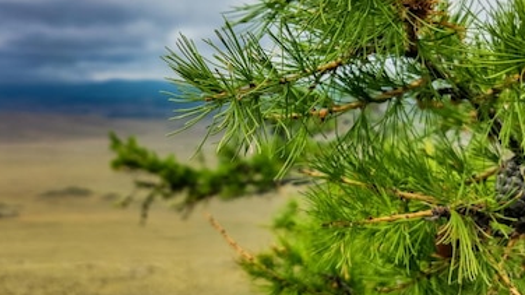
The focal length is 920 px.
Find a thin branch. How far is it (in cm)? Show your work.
Location: (359, 104)
Opposite edges: (271, 118), (427, 83)
Apparent span = sqrt((427 - 271)**2 + (118 - 83)**2) = 160 px
Real span ~ 7.4 cm
Depth = focal length * real span / apparent span = 920 * 7.4 / 160 = 42.5 cm
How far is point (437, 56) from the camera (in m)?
0.40
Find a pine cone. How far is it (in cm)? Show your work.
Location: (513, 190)
Opposite edges: (507, 160), (518, 220)
Apparent span = sqrt((518 - 507)**2 + (220 - 160)**2) = 61 px
Real span ~ 2.8 cm
Depth = focal length * real span / apparent span = 920 * 2.8 / 61 = 42.2 cm
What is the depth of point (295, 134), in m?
0.43
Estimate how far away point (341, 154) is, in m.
0.46
